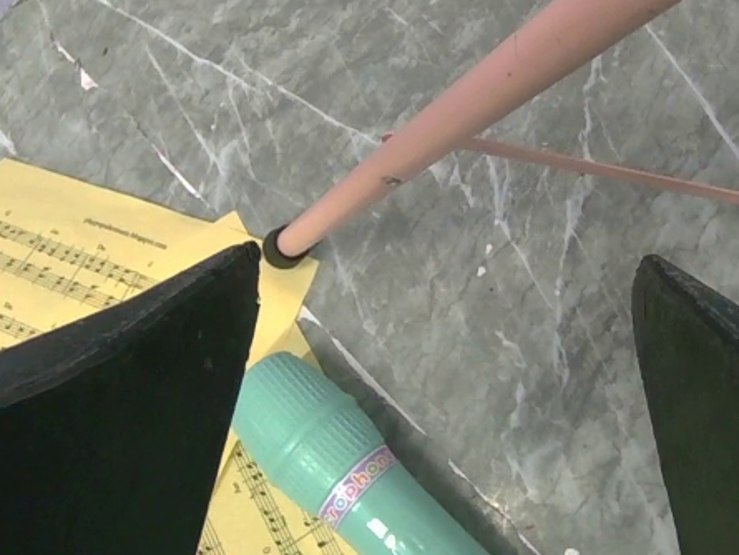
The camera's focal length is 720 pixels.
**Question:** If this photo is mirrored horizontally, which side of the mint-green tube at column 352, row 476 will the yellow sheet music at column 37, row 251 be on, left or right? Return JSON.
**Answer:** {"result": "right"}

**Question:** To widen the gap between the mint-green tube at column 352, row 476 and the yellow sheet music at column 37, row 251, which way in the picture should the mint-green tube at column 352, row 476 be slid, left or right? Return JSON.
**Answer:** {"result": "right"}

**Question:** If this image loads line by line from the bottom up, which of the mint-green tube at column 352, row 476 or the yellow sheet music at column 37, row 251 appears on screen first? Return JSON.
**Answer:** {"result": "the mint-green tube"}

